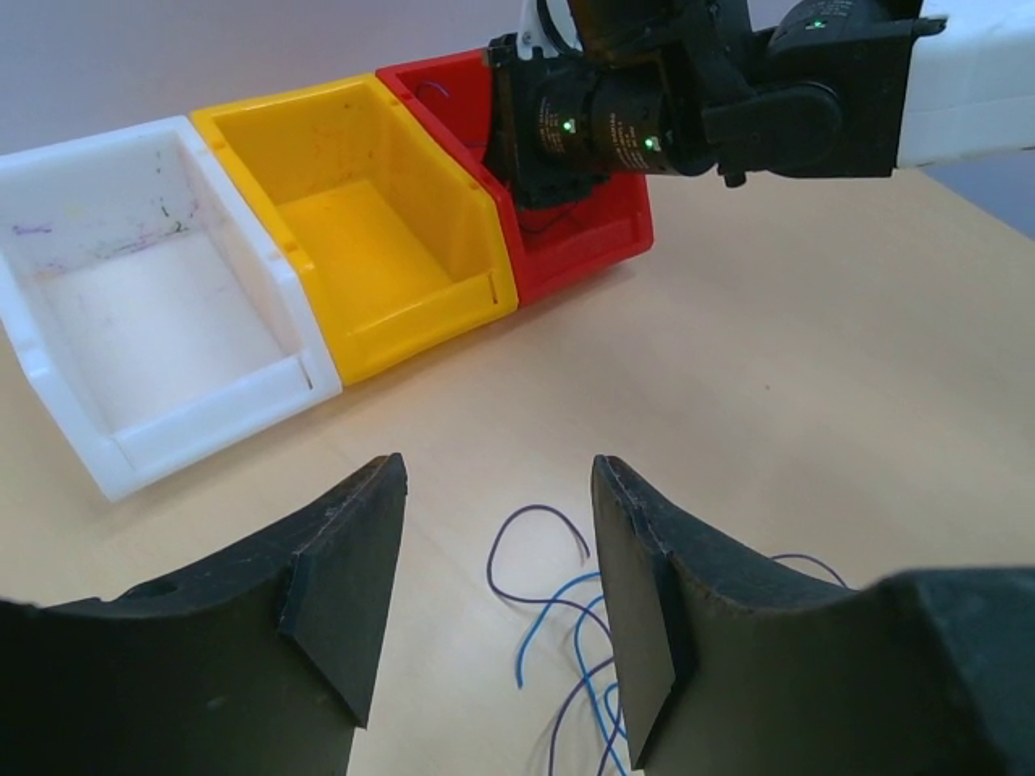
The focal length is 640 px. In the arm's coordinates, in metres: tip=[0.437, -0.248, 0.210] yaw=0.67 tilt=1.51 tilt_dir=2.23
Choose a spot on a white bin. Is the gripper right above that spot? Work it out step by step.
White bin: pixel (159, 322)
Spot straight below the gripper: (449, 659)
Offset right in the picture ≈ -0.183 m
Offset up in the picture ≈ 0.177 m
Picture right, in the arm's axes = (cos(yaw), sin(yaw)) = (cos(0.67), sin(0.67)) = (0.784, 0.621)
Picture up, in the arm's axes = (-sin(yaw), cos(yaw)) = (-0.621, 0.784)
Move = offset right · picture right + offset up · picture up = -0.183 · (0.784, 0.621) + 0.177 · (-0.621, 0.784) = (-0.253, 0.025) m
Goal = tip + move = (0.437, -0.248) + (-0.253, 0.025) = (0.184, -0.223) m
Distance to move = √((-0.253)² + 0.025²) = 0.254 m
Lined up (within 0.02 m)? 0.254 ≥ 0.02, so no
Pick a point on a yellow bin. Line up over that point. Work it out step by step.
Yellow bin: pixel (390, 235)
Spot straight below the gripper: (449, 659)
Offset right in the picture ≈ -0.060 m
Offset up in the picture ≈ 0.274 m
Picture right, in the arm's axes = (cos(yaw), sin(yaw)) = (cos(0.67), sin(0.67)) = (0.784, 0.621)
Picture up, in the arm's axes = (-sin(yaw), cos(yaw)) = (-0.621, 0.784)
Move = offset right · picture right + offset up · picture up = -0.060 · (0.784, 0.621) + 0.274 · (-0.621, 0.784) = (-0.217, 0.178) m
Goal = tip + move = (0.437, -0.248) + (-0.217, 0.178) = (0.220, -0.070) m
Distance to move = √((-0.217)² + 0.178²) = 0.281 m
Lined up already (within 0.02 m)? 0.281 ≥ 0.02, so no
